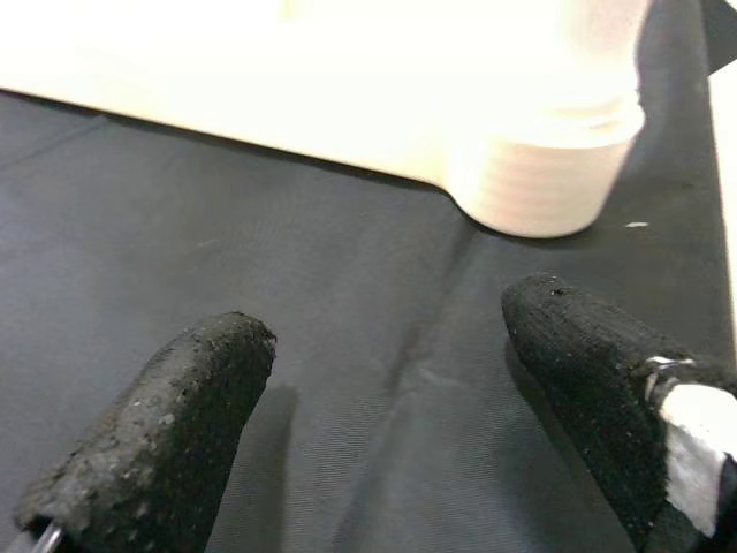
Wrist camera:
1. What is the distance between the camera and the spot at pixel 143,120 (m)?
~0.232 meters.
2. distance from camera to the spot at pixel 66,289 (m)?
~0.160 meters.
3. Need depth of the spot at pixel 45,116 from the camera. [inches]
~9.4 inches.
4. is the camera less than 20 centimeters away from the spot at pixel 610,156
Yes.
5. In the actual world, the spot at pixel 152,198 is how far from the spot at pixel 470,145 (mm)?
~127 millimeters.
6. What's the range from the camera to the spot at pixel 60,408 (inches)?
~5.1 inches.
